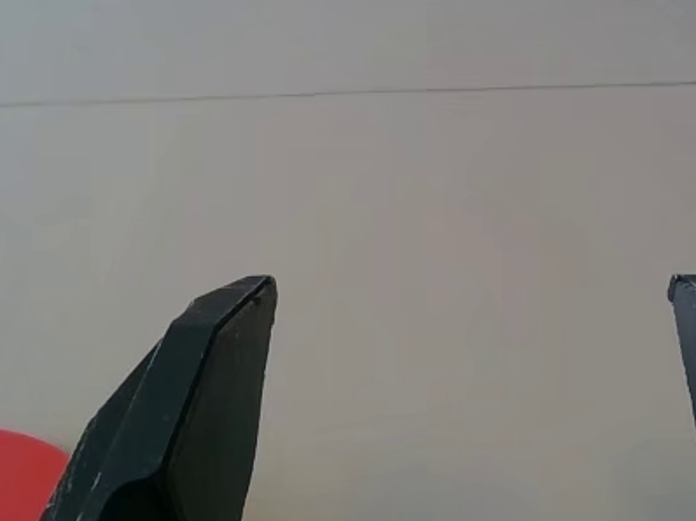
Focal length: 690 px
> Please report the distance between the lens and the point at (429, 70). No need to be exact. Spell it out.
Forty centimetres.
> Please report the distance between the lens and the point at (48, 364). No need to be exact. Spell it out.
Twenty-four centimetres.
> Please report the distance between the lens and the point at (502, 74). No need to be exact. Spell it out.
Thirty-nine centimetres.
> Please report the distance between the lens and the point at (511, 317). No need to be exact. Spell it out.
Twenty-four centimetres.
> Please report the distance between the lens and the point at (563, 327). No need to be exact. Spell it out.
Twenty-four centimetres.
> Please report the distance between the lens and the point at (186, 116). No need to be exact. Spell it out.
Thirty-eight centimetres.
